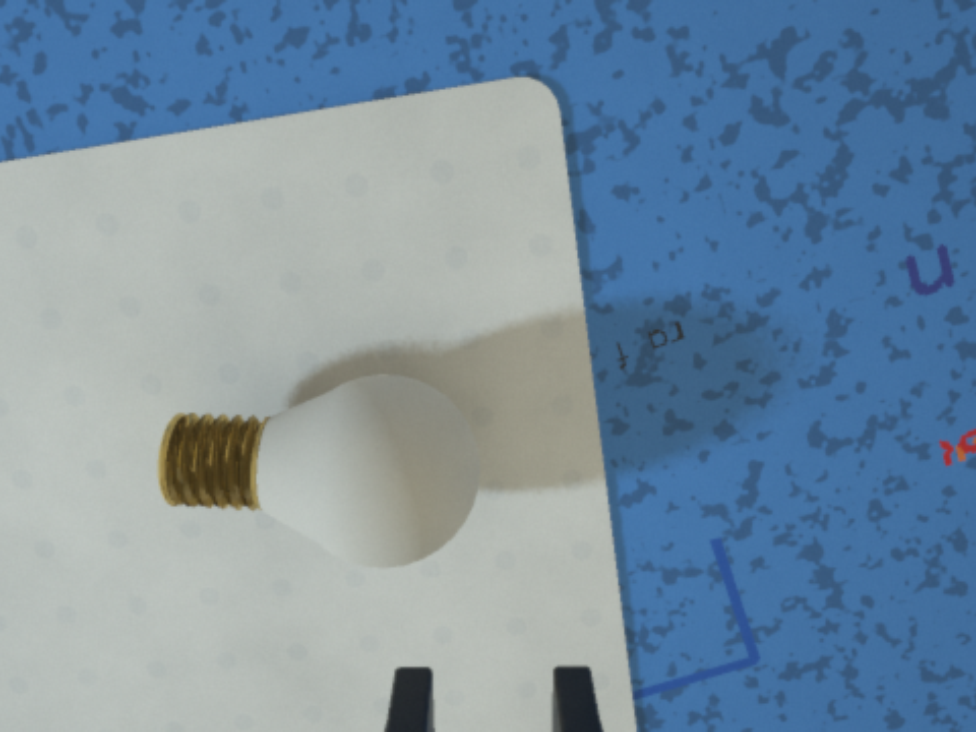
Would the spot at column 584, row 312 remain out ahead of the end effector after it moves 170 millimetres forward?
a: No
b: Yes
a

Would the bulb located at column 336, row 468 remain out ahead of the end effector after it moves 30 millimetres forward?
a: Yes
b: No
a

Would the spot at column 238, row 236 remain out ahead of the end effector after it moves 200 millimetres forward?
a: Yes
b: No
b

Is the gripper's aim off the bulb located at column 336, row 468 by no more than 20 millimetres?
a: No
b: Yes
a

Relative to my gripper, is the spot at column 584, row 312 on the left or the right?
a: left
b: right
b

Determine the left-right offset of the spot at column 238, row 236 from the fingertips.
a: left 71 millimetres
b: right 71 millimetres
a

